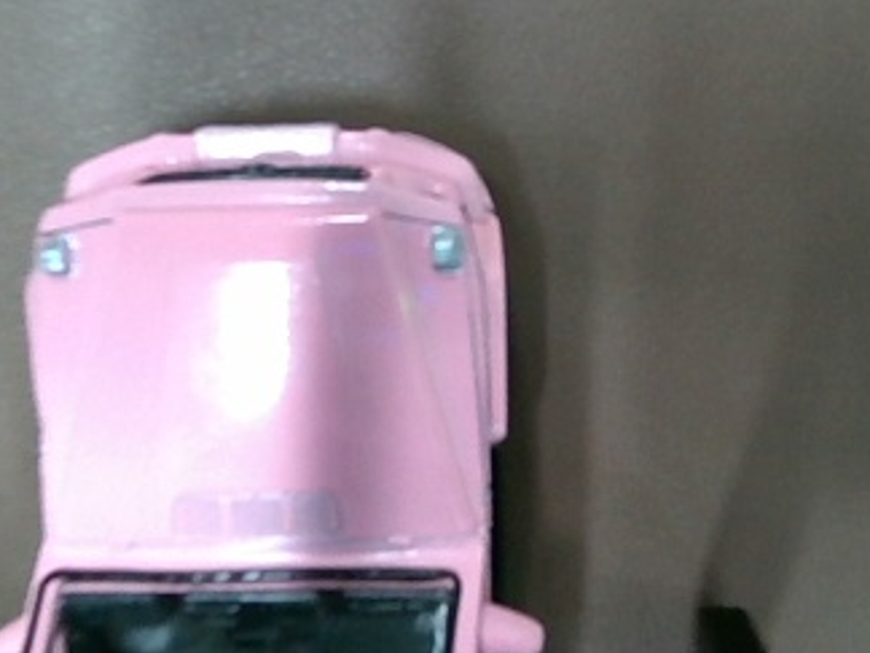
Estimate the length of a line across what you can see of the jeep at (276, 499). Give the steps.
Physical size: about 4.9 cm
Edges: (41, 499), (490, 499)
Size in the image = 490 - 41 = 449 px
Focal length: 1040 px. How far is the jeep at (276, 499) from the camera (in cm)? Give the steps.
Distance from the camera = focal length * physical size / size in the image = 1040 * 4.9 / 449 = 11.3 cm
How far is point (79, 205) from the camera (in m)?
0.111
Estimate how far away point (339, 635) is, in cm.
10.8
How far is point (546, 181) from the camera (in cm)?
13.0
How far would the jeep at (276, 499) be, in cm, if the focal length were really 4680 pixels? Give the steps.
Distance from the camera = focal length * physical size / size in the image = 4680 * 4.9 / 449 = 51.1 cm
